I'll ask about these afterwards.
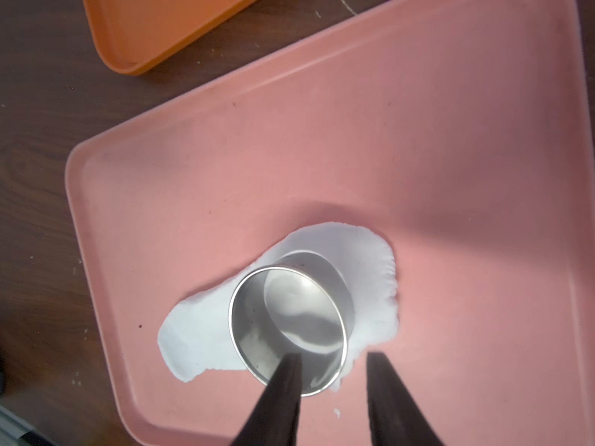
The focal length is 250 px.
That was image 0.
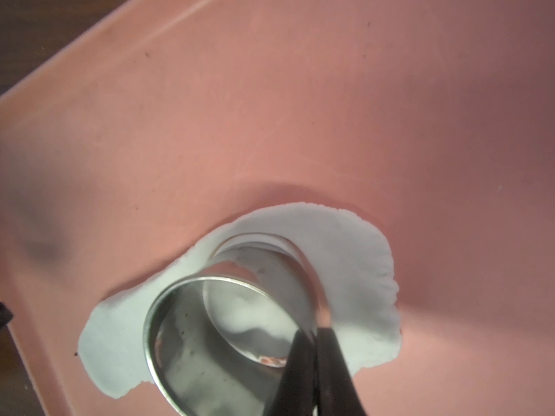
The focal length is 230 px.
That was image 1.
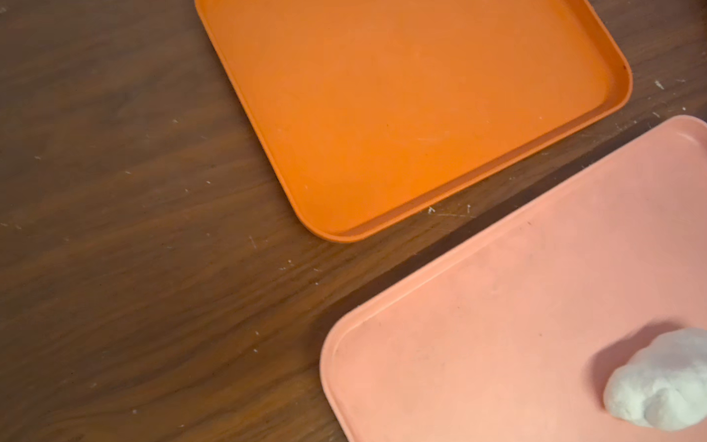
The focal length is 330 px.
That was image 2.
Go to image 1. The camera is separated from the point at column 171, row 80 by 126 mm.
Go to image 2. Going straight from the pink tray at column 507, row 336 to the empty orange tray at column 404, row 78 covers 199 mm.
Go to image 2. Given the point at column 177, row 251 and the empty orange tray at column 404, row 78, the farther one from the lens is the empty orange tray at column 404, row 78.
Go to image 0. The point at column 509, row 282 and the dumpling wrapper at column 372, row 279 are 78 mm apart.
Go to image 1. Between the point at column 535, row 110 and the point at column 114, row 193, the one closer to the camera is the point at column 535, row 110.
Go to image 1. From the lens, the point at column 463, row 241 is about 95 mm away.
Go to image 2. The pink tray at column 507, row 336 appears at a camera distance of 234 mm.
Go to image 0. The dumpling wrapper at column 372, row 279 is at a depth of 163 mm.
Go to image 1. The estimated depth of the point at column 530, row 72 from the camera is 79 mm.
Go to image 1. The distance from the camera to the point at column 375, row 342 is 112 mm.
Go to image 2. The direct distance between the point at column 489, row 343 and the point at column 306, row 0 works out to 285 mm.
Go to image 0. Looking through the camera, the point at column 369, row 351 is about 171 mm away.
